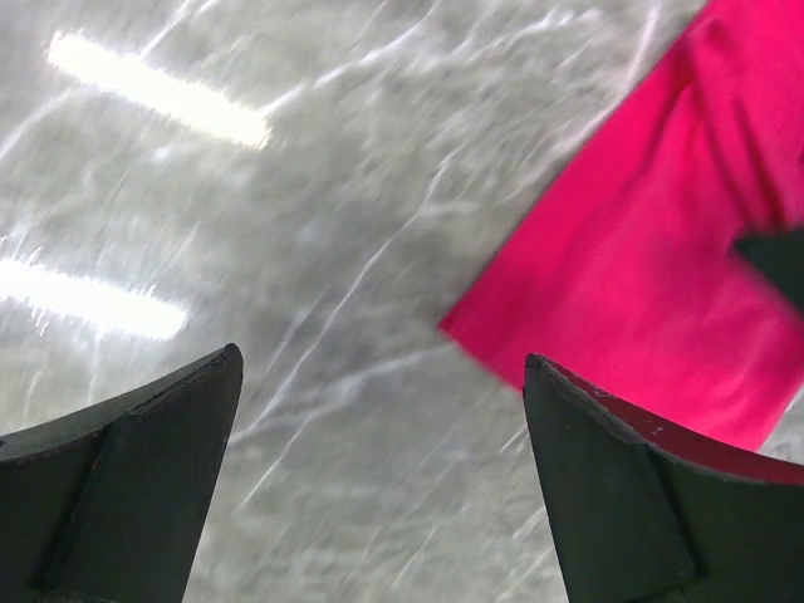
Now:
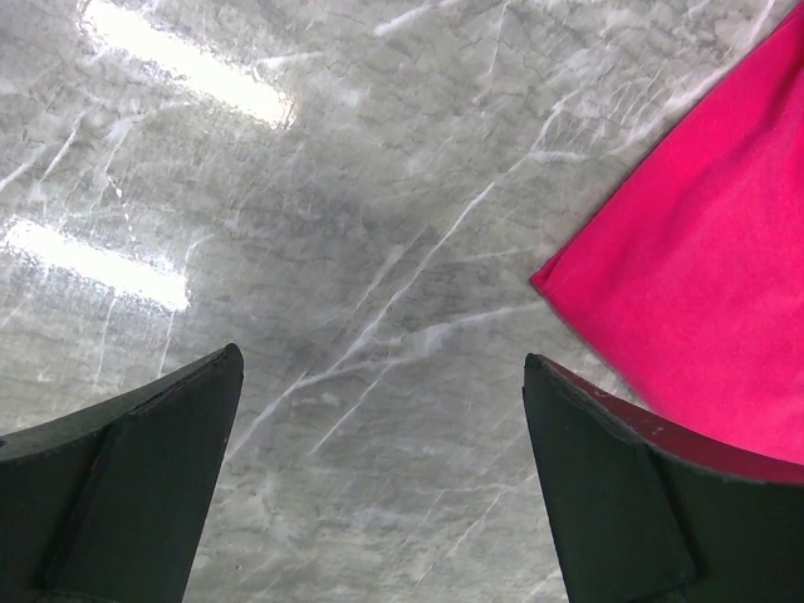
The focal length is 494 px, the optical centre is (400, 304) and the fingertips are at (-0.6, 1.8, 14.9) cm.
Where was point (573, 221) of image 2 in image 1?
[474, 267]
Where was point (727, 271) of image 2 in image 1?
[628, 302]
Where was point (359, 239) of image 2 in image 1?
[265, 305]
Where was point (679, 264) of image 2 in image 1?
[579, 299]
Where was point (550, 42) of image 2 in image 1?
[430, 104]
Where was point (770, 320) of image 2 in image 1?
[678, 343]
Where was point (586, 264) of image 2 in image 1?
[489, 306]
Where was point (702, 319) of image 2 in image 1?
[609, 349]
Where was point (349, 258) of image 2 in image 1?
[256, 324]
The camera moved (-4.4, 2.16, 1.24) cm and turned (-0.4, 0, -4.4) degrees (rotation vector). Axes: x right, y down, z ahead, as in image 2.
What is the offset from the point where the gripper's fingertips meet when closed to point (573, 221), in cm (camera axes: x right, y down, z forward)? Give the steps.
In image 1: (474, 267)
Lens distortion: small
With the camera's turn undone = (474, 267) rotated by (0.4, 0, 4.4) degrees = (477, 269)
Parallax in x = 477 − 573 = -96 px
Pixels from centre = 477 − 400 = 77 px
Depth = (focal length × move right − pixels from centre × move ahead) ÷ parallax = (494 × (-4.4) − 77 × 1.24) ÷ (-96) = (-2173.6 − 95.48) ÷ (-96) = -2269.08 ÷ (-96) = 23.6 cm
Right of the camera = (x − centre x) × depth ÷ focal length = (573 − 400) × 23.6 ÷ 494 = 8.3 cm
Down from the camera = (y − centre y) × depth ÷ focal length = (221 − 304) × 23.6 ÷ 494 = -4.0 cm
From the fingertips = (right, down, depth) − fingertips = (8.3, -4.0, 23.6) − (-0.6, 1.8, 14.9) = (8.9, -5.8, 8.7) cm
Between the fingers? no
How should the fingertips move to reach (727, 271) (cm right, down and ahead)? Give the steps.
In image 1: (628, 302)
Lens distortion: small
With the camera's turn undone = (628, 302) rotated by (0.4, 0, 4.4) degrees = (628, 316)
Parallax in x = 628 − 727 = -99 px
Pixels from centre = 628 − 400 = 228 px
Depth = (focal length × move right − pixels from centre × move ahead) ÷ parallax = (494 × (-4.4) − 228 × 1.24) ÷ (-99) = (-2173.6 − 282.72) ÷ (-99) = -2456.32 ÷ (-99) = 24.8 cm
Right of the camera ≈ 16.7 cm
Down from the camera ≈ -1.7 cm
From the fingertips = (right, down, depth) − fingertips = (16.7, -1.7, 24.8) − (-0.6, 1.8, 14.9) = (17.3, -3.5, 9.9) cm
Between the fingers? no
